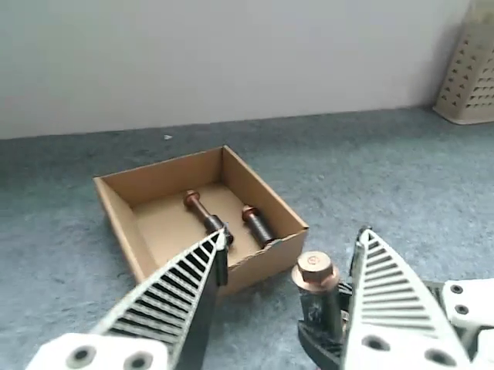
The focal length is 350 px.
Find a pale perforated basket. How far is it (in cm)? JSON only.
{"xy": [471, 69], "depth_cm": 55.8}
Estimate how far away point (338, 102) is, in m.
0.59
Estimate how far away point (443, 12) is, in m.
0.54
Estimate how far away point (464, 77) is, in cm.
57.2
